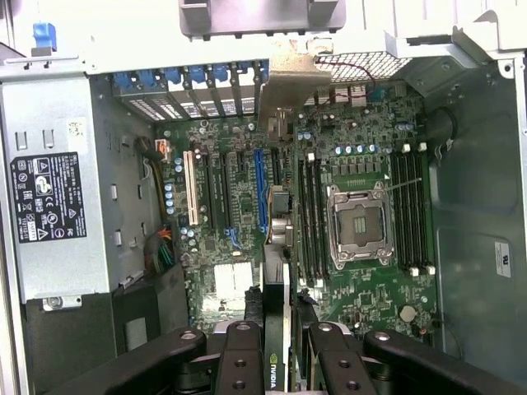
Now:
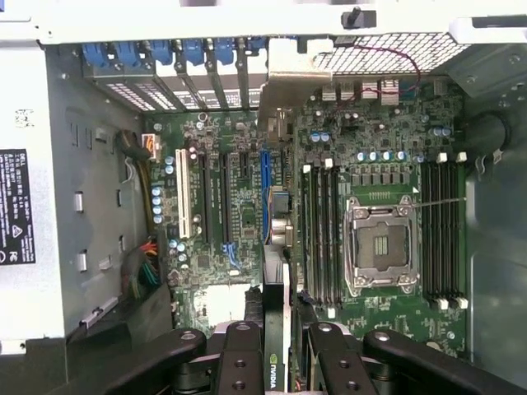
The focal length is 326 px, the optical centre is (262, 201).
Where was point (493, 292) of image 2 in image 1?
[456, 259]
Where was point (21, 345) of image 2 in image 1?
[78, 299]
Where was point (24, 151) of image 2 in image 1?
[76, 153]
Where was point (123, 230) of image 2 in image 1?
[144, 218]
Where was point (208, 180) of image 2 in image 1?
[211, 176]
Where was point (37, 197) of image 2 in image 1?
[86, 187]
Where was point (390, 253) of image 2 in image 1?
[368, 231]
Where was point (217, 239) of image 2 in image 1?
[221, 225]
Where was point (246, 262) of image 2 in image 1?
[246, 244]
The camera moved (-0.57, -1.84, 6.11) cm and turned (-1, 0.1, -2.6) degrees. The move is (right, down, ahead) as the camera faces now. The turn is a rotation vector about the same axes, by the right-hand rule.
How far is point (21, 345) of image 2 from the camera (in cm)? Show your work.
In image 1: (78, 299)
Lens distortion: small
Without the rotation = (78, 299) rotated by (1, -0.1, 2.6) degrees = (74, 285)
Disparity in y = 285 − 345 = -60 px
Pixels from centre = 285 − 201 = 84 px
Depth = (focal length × move down − pixels from centre × move ahead) ÷ disparity = (326 × (-1.84) − 84 × 6.11) ÷ (-60) = (-599.84 − 513.24) ÷ (-60) = -1113.08 ÷ (-60) = 18.6 cm
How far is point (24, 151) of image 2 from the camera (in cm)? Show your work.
In image 1: (76, 153)
Lens distortion: small
Without the rotation = (76, 153) rotated by (1, -0.1, 2.6) degrees = (77, 139)
Disparity in x = 77 − 24 = 53 px
Pixels from centre = 77 − 262 = -185 px
Depth = (focal length × move right − pixels from centre × move ahead) ÷ disparity = (326 × (-0.57) − (-185) × 6.11) ÷ 53 = (-185.82 − (-1130.35)) ÷ 53 = 944.53 ÷ 53 = 17.8 cm
